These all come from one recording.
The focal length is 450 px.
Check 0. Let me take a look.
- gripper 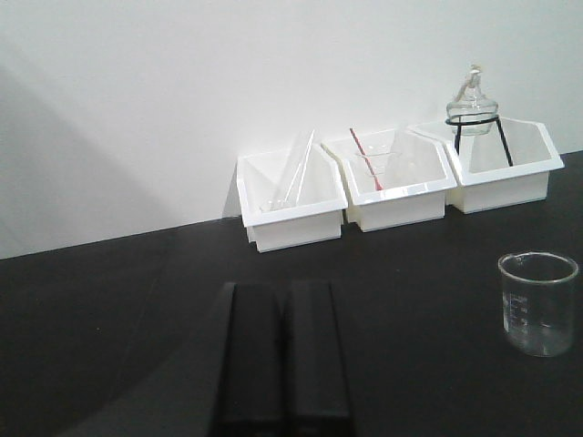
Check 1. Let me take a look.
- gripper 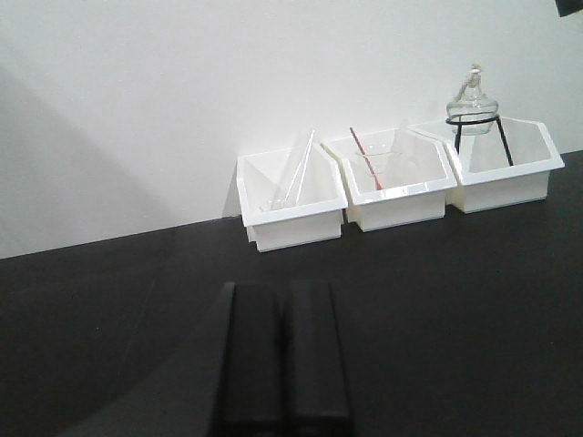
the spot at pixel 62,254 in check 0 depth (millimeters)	825
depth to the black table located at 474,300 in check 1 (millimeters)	464
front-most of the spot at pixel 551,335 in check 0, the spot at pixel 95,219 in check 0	spot at pixel 551,335 in check 0
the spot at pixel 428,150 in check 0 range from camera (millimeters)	712
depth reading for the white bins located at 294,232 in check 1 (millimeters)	665
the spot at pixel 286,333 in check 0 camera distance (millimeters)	94
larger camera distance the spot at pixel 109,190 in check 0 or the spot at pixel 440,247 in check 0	spot at pixel 109,190 in check 0
